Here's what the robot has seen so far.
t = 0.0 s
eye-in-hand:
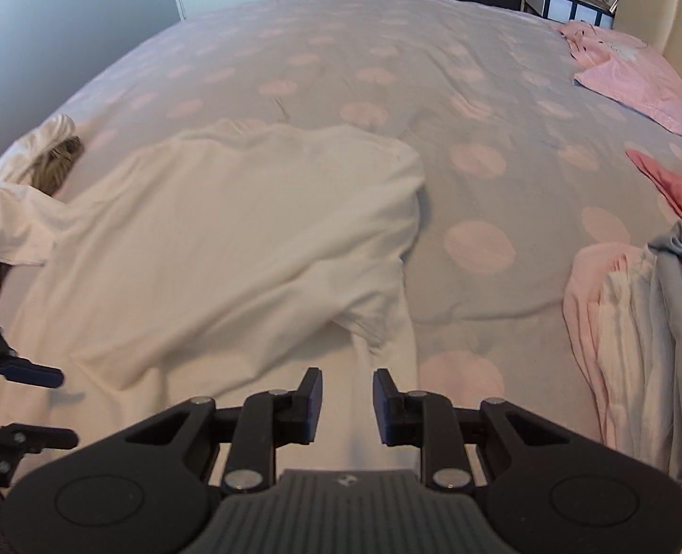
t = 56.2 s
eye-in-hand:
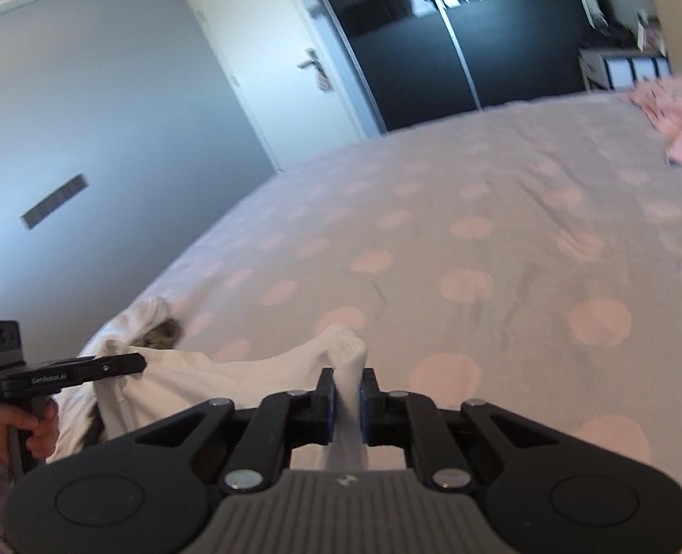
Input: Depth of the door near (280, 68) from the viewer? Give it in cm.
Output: 205.7 cm.
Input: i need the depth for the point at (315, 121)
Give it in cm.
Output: 223.3 cm.
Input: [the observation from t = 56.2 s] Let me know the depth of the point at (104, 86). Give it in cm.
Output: 143.3 cm.
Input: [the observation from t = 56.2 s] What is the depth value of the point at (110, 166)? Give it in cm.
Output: 151.6 cm.
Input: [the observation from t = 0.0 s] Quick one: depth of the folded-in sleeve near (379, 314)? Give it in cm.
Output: 26.7 cm.
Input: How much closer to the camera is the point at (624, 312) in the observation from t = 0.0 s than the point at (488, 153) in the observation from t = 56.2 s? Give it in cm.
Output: 53.9 cm.
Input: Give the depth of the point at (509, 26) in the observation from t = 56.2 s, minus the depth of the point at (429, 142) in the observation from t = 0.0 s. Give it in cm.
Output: 100.1 cm.
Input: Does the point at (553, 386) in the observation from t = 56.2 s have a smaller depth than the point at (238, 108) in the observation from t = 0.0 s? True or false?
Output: True.
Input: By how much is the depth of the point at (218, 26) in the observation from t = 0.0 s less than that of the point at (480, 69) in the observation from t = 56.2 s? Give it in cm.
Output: 74.5 cm.
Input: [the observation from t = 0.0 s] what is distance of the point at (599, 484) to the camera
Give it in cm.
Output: 4.1 cm.
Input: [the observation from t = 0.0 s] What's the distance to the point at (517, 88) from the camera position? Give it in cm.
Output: 49.3 cm.
